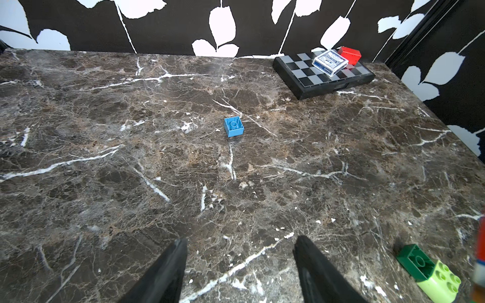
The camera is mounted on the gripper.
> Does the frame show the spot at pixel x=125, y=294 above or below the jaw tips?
The spot at pixel x=125, y=294 appears below the jaw tips in the frame.
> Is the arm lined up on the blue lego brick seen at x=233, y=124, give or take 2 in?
yes
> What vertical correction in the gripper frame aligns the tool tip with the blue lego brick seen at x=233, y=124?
You'd move 31 mm down.
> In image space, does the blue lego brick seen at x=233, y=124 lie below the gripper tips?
No.
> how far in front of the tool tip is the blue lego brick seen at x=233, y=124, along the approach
269 mm along the approach axis.
